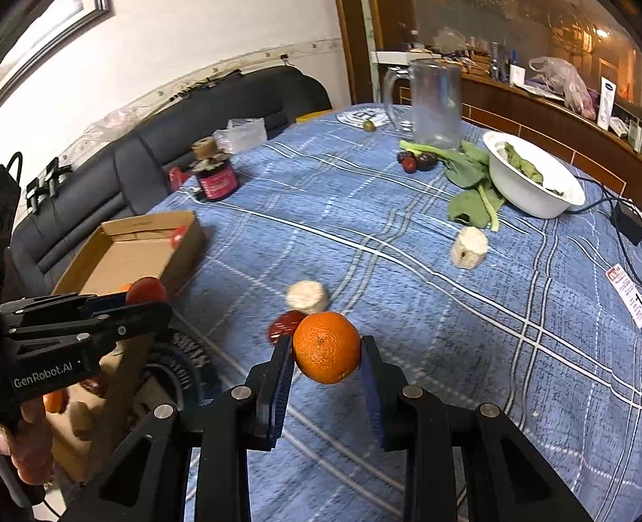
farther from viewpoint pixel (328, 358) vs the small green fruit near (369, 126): the small green fruit near (369, 126)
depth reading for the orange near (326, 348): 10.2cm
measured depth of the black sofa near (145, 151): 85.4cm
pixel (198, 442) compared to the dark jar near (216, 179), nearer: pixel (198, 442)
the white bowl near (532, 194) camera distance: 20.6cm
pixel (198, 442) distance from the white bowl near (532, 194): 32.4cm
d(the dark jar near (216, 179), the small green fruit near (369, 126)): 29.1cm
